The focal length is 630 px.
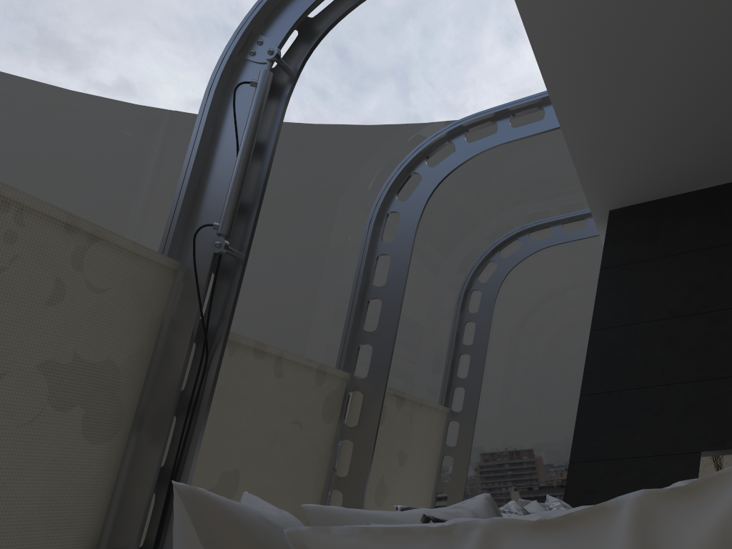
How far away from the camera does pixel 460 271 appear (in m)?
5.60

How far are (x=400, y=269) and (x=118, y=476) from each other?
2.13m

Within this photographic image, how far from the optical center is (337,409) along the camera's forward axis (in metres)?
3.82

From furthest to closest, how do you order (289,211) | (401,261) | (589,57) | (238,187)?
(401,261) > (289,211) > (589,57) > (238,187)

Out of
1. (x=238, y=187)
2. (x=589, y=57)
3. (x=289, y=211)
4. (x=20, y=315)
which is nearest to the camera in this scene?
(x=20, y=315)

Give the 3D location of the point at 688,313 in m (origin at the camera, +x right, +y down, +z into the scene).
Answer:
(2.15, 0.26, 4.22)

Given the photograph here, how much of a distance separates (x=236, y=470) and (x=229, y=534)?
229 cm

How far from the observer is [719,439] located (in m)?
3.93

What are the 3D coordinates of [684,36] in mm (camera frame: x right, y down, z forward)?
(1476, -1105, 2938)

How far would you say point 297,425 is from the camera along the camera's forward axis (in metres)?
3.45

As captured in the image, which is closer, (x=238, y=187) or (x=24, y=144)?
(x=24, y=144)

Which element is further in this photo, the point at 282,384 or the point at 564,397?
the point at 564,397

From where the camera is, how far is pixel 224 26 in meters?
2.74

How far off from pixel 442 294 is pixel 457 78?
84.6 inches

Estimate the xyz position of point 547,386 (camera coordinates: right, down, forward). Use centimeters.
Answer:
(151, 93, 528)

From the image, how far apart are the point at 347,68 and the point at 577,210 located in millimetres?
2893

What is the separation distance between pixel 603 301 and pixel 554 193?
3.51ft

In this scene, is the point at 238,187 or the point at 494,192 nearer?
the point at 238,187

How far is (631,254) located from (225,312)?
124 inches

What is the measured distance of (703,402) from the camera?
4.03m

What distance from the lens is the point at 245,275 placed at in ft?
10.1

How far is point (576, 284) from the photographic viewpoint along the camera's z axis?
5423 millimetres

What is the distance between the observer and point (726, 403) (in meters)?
3.98
